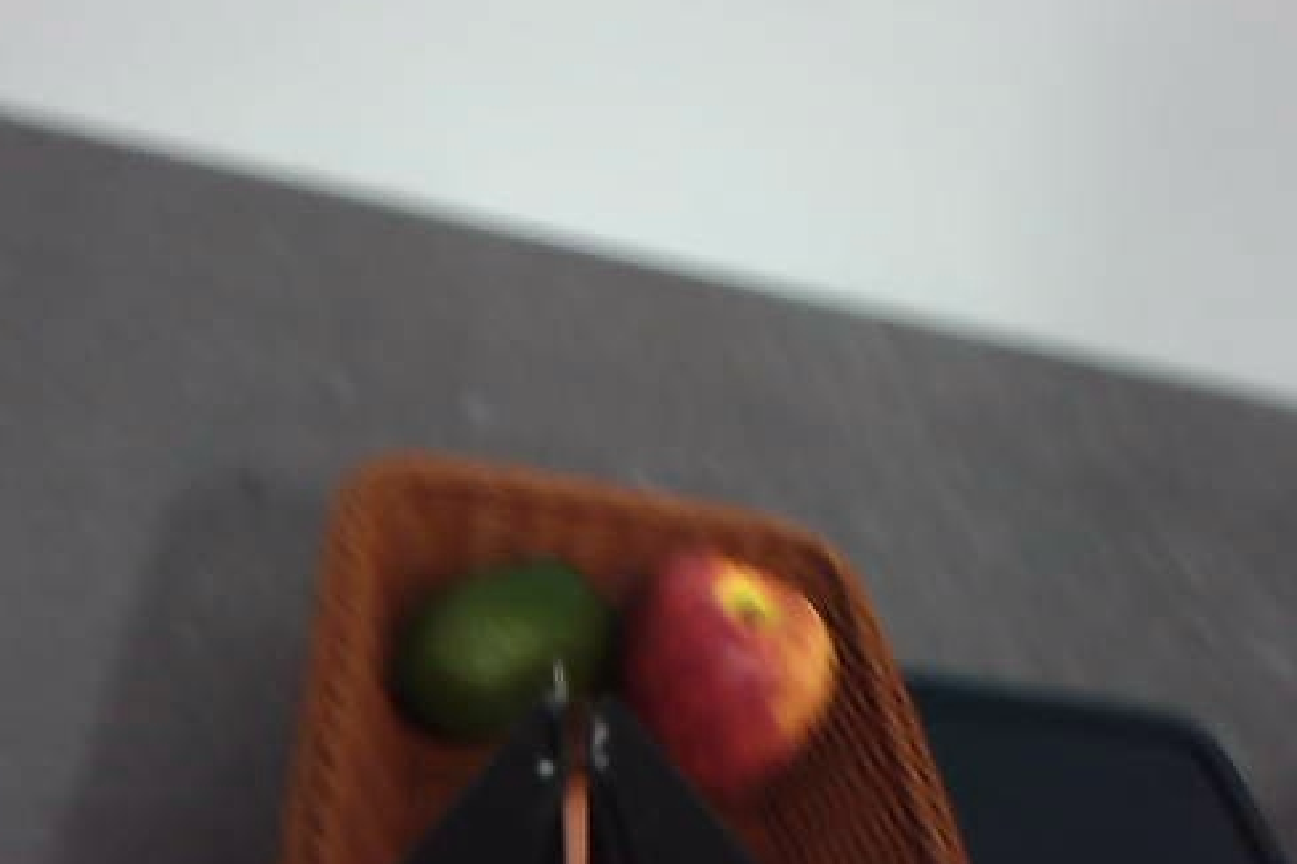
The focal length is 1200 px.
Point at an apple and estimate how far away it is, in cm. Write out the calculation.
Location: (732, 665)
Edges: (655, 570), (801, 753)
Apparent span = √((801 − 655)² + (753 − 570)²) = 234 px
Physical span ≈ 7.6 cm
Distance from the camera = focal length × physical span ÷ apparent span = 1200 × 7.6 ÷ 234 = 39.0 cm
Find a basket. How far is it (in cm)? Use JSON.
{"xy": [399, 567], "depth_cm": 42.3}
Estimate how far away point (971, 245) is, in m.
0.785
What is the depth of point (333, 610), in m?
0.367
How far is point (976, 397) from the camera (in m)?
0.744
